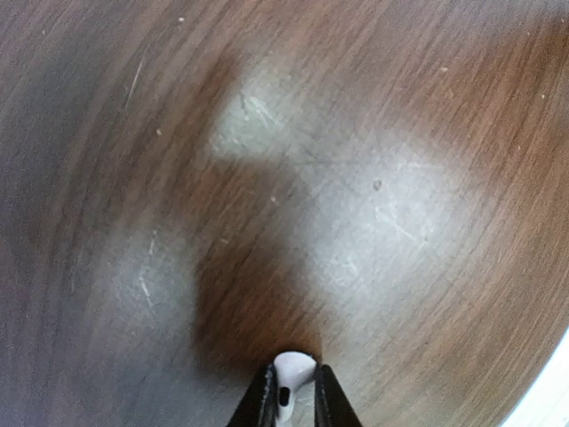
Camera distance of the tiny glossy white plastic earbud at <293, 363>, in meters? In this image, the depth of the tiny glossy white plastic earbud at <293, 363> is roughly 0.092 m.
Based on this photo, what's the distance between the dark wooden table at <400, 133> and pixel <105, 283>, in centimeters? Measured in 3D, the distance from the dark wooden table at <400, 133> to pixel <105, 283> is 10.5 cm.
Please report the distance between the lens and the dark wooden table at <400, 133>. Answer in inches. The estimated depth of the dark wooden table at <400, 133> from the camera is 3.4 in.
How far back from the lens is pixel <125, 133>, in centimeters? Seen from the camera, pixel <125, 133> lies at a depth of 7.6 cm.
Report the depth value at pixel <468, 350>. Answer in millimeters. The distance between the lens and pixel <468, 350> is 107 mm.
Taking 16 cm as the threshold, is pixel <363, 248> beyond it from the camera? no
